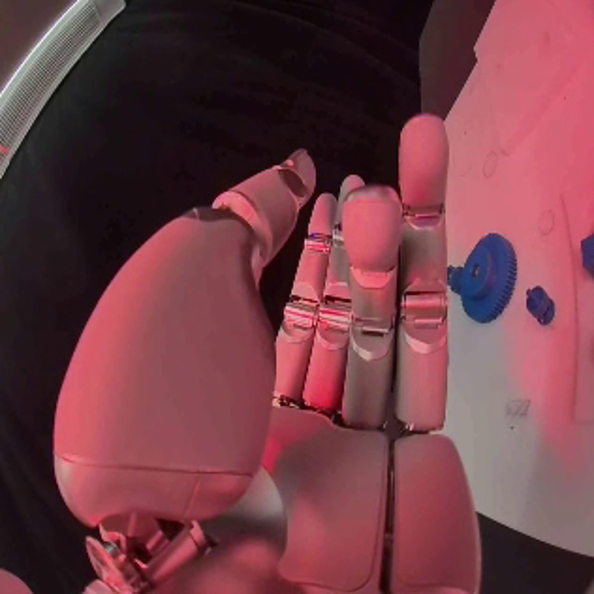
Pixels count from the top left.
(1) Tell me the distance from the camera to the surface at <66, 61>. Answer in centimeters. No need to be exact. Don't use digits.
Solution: sixty-two centimetres
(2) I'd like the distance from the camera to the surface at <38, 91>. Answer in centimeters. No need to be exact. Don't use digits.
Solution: fifty-seven centimetres
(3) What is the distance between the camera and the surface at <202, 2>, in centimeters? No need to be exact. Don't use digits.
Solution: seventy-six centimetres
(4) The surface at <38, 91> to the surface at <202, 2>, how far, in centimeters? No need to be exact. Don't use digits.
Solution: eighty-four centimetres
